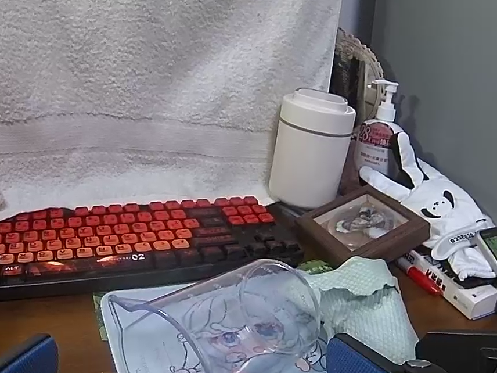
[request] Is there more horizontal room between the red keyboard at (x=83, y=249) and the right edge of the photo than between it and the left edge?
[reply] yes
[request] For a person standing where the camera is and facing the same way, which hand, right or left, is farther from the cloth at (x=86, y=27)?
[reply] right
